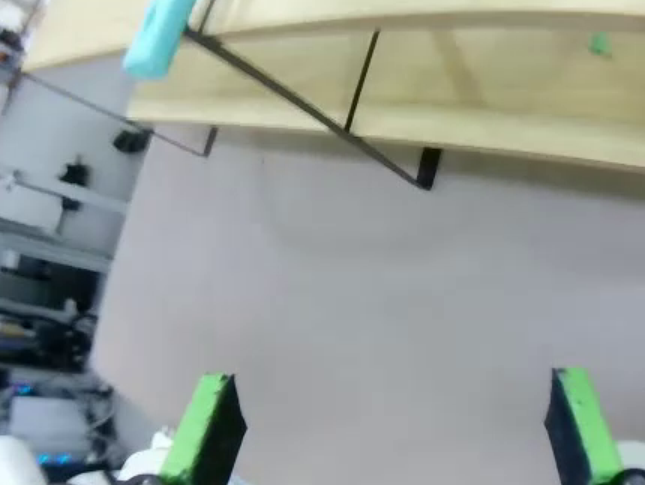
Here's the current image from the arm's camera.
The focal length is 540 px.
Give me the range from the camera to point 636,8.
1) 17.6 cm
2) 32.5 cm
1
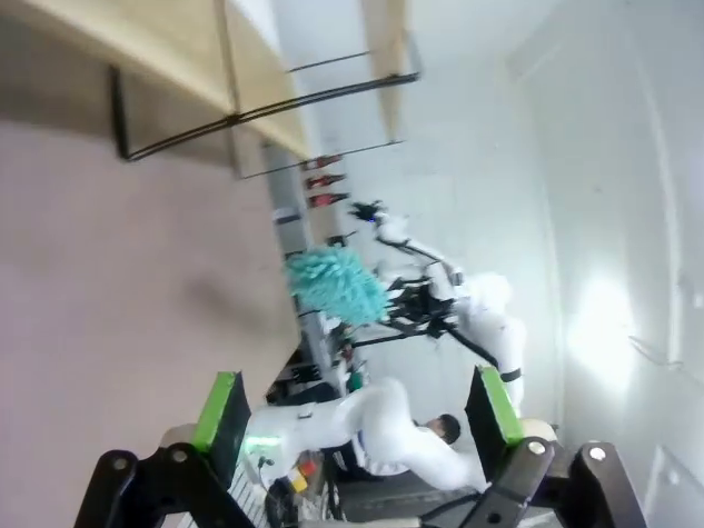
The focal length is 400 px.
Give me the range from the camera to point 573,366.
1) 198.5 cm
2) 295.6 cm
2
